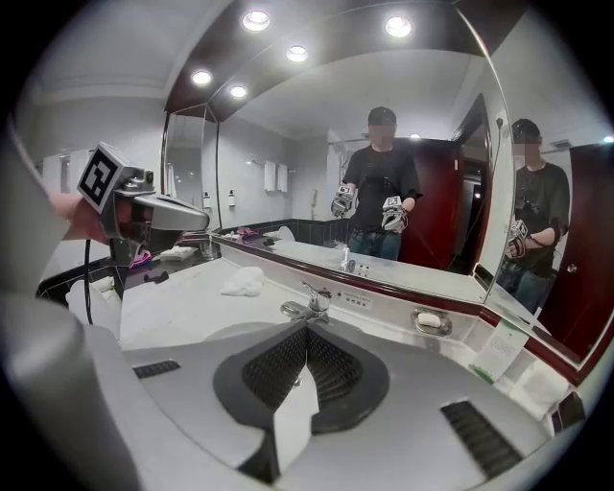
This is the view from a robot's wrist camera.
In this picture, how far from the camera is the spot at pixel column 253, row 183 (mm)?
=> around 1486 millimeters
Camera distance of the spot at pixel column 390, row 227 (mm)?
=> around 635 millimeters
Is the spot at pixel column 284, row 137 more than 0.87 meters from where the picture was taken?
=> yep
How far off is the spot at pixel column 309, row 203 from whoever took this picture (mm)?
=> around 1942 millimeters
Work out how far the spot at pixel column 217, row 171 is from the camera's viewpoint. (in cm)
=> around 114.1 centimeters
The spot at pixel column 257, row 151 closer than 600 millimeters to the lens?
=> nope
